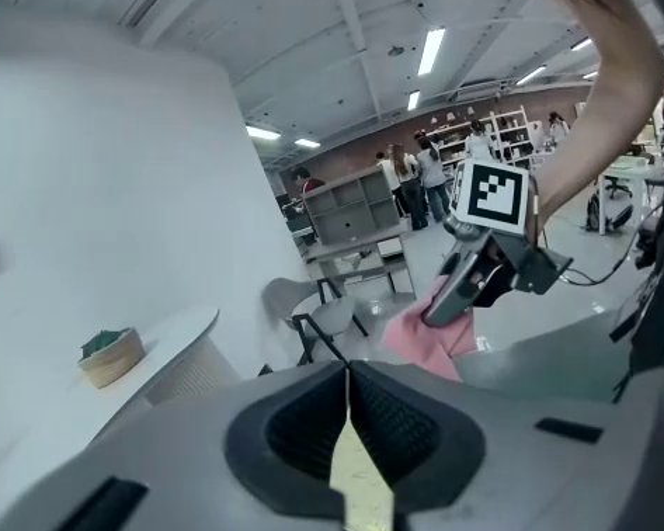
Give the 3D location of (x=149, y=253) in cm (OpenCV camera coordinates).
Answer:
(-87.4, -4.7, 84.2)

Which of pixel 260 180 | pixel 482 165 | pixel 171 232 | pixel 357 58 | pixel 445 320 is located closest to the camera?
pixel 482 165

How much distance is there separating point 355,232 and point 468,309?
202.5 centimetres

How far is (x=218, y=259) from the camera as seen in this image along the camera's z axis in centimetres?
122.7

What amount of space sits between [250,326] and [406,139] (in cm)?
509.1

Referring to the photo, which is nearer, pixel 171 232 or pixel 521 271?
pixel 521 271

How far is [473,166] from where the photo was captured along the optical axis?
0.17 metres

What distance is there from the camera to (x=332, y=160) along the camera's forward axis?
190.98 inches

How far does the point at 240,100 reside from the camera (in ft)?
7.48

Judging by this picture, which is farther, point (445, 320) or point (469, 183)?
point (445, 320)

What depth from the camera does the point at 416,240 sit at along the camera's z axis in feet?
10.65

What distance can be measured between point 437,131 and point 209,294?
5.53 m

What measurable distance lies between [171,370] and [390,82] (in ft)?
15.28

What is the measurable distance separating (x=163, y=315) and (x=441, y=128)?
5893 millimetres

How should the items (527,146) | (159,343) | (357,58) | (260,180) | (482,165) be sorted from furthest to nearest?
(527,146) → (357,58) → (260,180) → (159,343) → (482,165)

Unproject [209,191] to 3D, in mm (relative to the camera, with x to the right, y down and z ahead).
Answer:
(-810, -478, 1248)

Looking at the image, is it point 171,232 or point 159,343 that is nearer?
point 159,343

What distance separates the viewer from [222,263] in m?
1.25

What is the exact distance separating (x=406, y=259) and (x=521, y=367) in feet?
4.11

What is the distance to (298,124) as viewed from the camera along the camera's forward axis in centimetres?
384.4

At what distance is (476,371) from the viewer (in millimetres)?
857

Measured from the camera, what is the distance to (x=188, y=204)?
3.572ft

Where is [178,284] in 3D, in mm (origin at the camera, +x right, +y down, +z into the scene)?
(-782, 103, 959)
